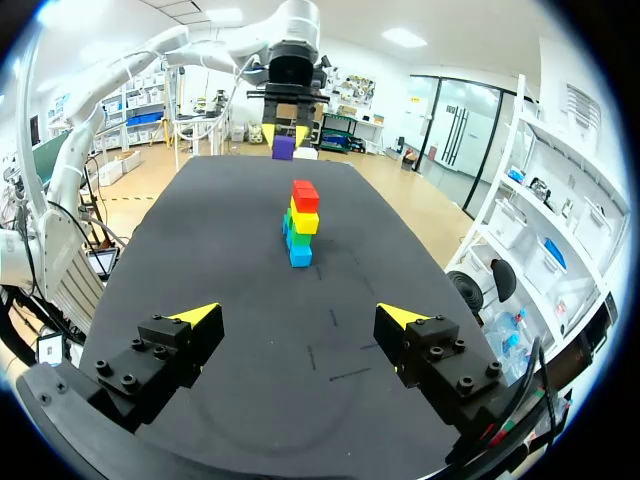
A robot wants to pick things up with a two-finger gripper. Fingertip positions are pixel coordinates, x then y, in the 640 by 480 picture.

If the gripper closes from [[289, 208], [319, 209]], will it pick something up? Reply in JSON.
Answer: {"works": true}

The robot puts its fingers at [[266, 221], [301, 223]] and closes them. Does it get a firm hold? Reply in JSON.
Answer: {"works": false, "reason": "misses"}

